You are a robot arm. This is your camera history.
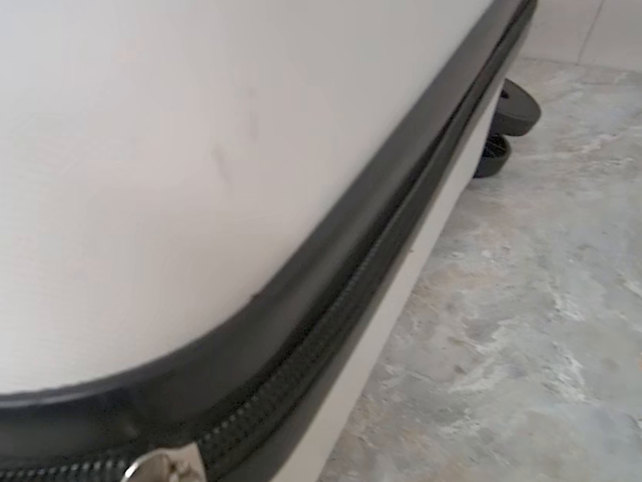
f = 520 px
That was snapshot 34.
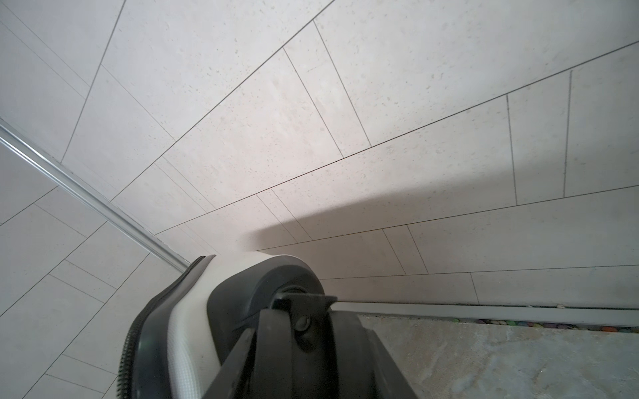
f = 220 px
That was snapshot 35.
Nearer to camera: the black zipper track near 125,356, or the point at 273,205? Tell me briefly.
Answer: Going with the black zipper track near 125,356.
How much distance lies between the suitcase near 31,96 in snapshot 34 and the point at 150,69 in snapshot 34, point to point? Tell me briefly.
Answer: Somewhere around 0.014 m.
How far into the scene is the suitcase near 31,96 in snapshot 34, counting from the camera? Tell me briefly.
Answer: Roughly 0.053 m from the viewpoint.
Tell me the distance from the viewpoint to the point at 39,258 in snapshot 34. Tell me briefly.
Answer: Its depth is about 0.058 m.
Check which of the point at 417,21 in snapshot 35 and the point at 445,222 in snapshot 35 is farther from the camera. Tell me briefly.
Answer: Probably the point at 445,222 in snapshot 35.
